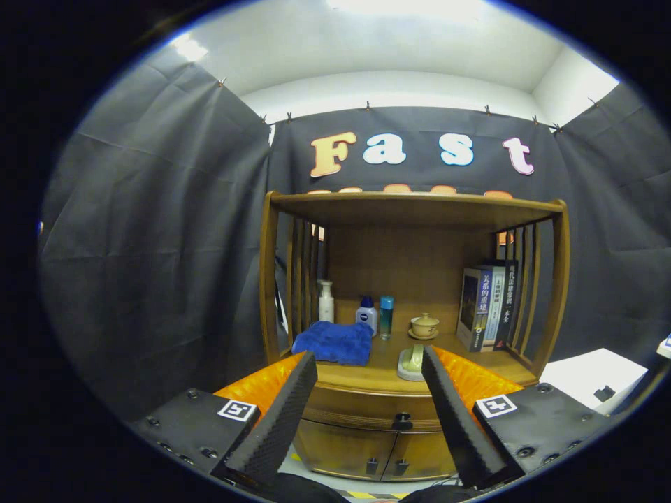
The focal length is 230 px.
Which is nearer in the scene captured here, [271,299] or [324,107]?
[271,299]

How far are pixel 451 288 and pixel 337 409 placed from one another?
0.517m

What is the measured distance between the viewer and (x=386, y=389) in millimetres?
340

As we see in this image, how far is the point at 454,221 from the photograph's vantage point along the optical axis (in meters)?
0.505

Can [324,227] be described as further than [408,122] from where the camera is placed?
No

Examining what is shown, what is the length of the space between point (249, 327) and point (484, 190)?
145.5cm

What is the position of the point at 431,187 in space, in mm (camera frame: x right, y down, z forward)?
(452, -362, 997)

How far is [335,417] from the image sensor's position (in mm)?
349

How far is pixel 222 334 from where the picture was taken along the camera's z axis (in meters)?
0.930

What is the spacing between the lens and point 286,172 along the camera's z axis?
1.248m

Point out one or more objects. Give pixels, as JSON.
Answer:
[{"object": "white wall", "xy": [391, 87]}, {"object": "white ceiling", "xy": [370, 41]}, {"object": "white table", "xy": [590, 373]}, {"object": "bright light", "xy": [405, 7]}]

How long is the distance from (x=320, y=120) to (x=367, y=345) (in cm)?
140.9

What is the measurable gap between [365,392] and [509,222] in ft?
1.781

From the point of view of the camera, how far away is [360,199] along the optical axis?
0.391m

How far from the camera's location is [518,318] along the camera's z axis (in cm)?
38.8

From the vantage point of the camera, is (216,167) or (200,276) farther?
(216,167)

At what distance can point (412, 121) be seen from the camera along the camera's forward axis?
1040 millimetres

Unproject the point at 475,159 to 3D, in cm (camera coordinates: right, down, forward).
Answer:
(69.4, -56.0, 92.6)
